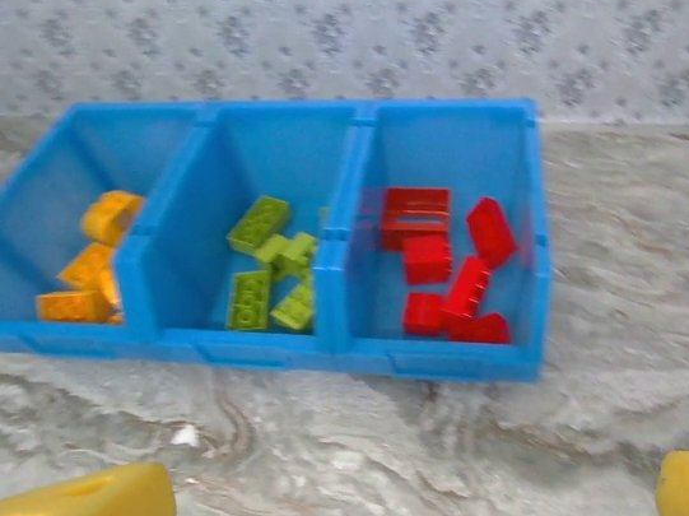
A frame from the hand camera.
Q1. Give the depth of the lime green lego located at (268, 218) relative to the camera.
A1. 19.7 inches.

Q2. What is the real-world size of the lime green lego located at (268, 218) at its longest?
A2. 2.8 inches.

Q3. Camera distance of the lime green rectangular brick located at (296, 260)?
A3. 17.8 inches.

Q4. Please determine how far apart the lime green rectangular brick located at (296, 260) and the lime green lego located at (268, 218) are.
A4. 3.0 inches.

